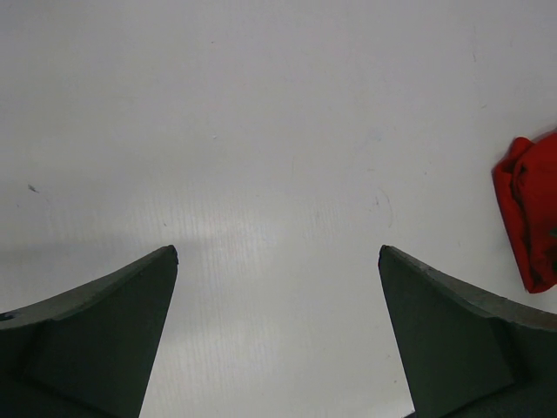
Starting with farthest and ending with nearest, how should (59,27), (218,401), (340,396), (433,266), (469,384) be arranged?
1. (433,266)
2. (340,396)
3. (218,401)
4. (59,27)
5. (469,384)

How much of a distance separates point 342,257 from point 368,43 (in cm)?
23.6

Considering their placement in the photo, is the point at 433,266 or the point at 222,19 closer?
the point at 222,19

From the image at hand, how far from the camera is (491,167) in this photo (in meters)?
0.458

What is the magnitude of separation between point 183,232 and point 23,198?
107 millimetres

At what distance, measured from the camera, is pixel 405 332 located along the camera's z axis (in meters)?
0.120

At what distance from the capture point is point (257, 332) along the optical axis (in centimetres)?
29.2

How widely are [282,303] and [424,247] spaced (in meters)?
0.186

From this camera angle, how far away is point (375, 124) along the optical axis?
370mm

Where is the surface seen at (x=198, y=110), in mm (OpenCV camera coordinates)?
(-69, -87, 281)

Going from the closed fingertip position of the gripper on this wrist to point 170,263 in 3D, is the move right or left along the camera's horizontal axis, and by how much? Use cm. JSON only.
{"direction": "left", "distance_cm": 4.4}

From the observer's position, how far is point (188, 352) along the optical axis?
0.871ft

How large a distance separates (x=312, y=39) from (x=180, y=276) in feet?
0.850

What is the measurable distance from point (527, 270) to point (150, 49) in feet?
1.724

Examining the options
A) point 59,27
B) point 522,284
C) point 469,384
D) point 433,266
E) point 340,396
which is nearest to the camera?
point 469,384

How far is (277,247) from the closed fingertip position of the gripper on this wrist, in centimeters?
15.6

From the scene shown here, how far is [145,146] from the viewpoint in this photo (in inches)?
10.24

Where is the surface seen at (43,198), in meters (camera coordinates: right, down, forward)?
(-0.161, -0.012, 0.228)

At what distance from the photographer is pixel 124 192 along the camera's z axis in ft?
0.824

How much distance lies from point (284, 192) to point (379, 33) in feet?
0.739

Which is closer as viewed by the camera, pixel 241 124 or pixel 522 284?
pixel 241 124

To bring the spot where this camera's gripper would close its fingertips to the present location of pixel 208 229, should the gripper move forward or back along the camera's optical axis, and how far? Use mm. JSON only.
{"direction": "forward", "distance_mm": 129}

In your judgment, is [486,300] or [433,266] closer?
[486,300]

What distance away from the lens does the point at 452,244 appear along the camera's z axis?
16.14 inches

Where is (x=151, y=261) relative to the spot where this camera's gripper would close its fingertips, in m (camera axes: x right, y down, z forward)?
(-0.045, -0.001, -0.027)

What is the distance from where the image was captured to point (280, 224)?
1.014ft

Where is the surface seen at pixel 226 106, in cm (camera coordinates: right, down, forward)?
(-4.8, -9.3, 29.3)
